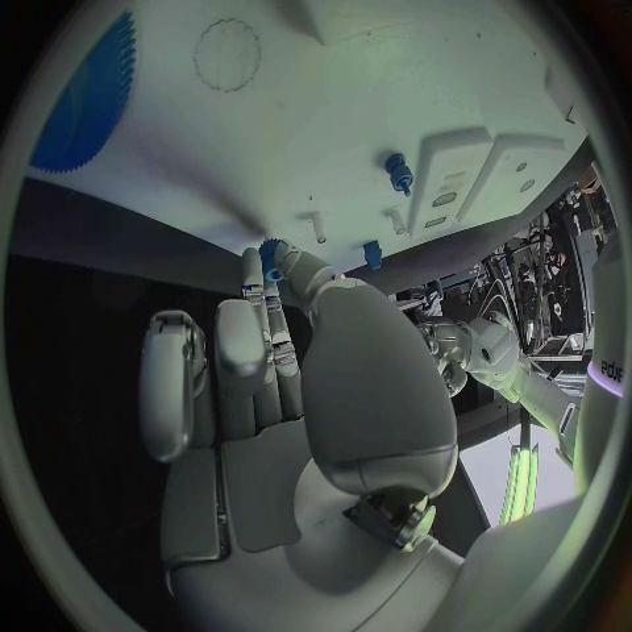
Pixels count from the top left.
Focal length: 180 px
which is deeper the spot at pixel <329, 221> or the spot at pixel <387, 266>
the spot at pixel <387, 266>
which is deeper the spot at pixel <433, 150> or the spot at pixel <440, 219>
the spot at pixel <440, 219>
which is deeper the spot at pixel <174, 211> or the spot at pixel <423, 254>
the spot at pixel <423, 254>
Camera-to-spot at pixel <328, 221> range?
14.4 cm
